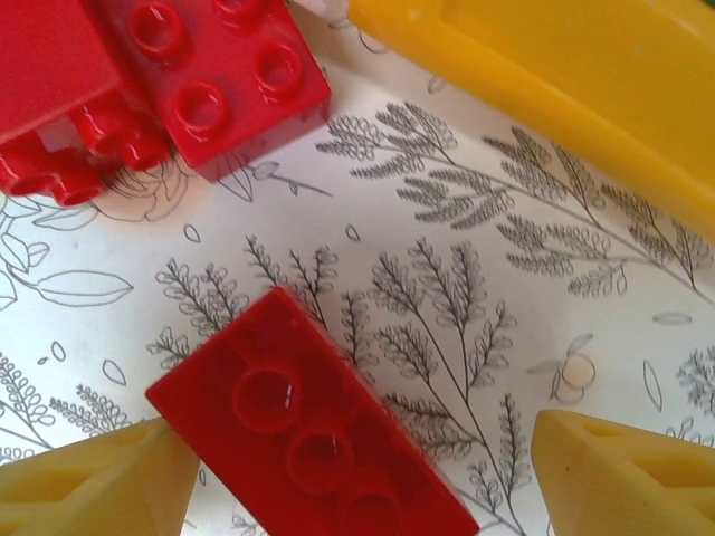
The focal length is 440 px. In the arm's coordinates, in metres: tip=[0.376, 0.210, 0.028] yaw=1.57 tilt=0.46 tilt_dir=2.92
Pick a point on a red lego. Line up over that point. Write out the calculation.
Red lego: at (312, 447)
Where the gripper would land: (366, 433)
Error right in the image ≈ -0.012 m
Error up in the image ≈ 0.001 m
Image right, in the arm's axes = (cos(yaw), sin(yaw)) = (cos(1.57), sin(1.57)) = (0.001, 1.000)
Image up, in the arm's axes = (-sin(yaw), cos(yaw)) = (-1.000, 0.001)
Move = error right * image right + error up * image up = -0.012 * (0.001, 1.000) + 0.001 * (-1.000, 0.001) = (-0.001, -0.012) m
Goal = tip + move = (0.376, 0.210) + (-0.001, -0.012) = (0.375, 0.198) m
Length of the move = sqrt((-0.001)^2 + (-0.012)^2) = 0.012 m
Lined up to begin with (within 0.02 m)? 0.012 < 0.02, so yes
